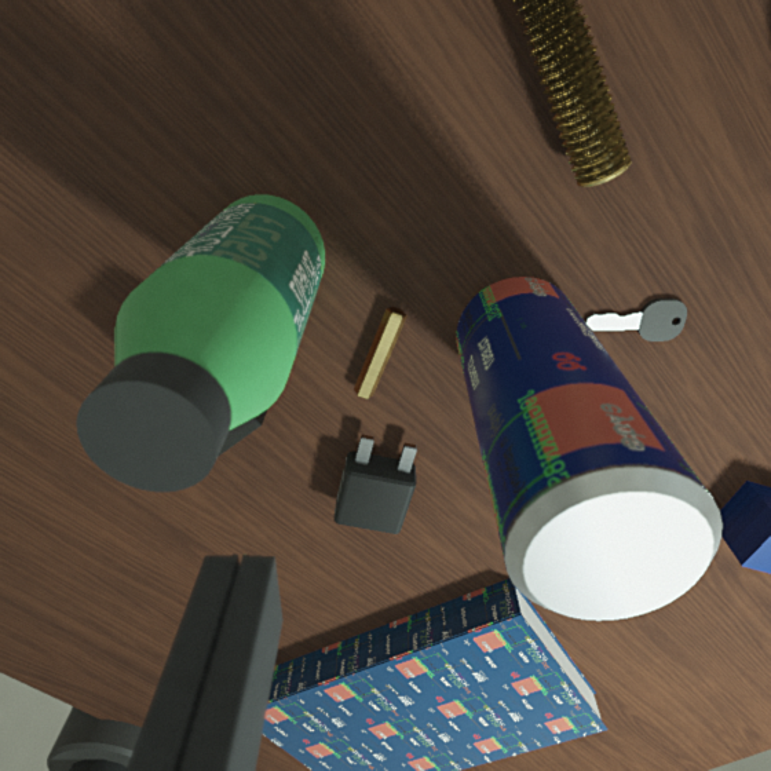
How much distance separates the camera from the bottle? Use cm. Just the number. 12.9
Going 8.2 centimetres along the direction the fingers point: short of the cube @ x=749, y=526 still? yes
How far up or down in the gripper frame must the TCP shift to be aligned with the book? Use cm. down by 27.8
Is the book to the gripper's left or to its right? right
